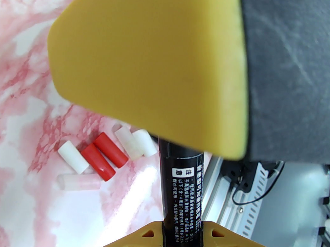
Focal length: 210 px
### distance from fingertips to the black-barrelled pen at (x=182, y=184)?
About 3.7 centimetres.

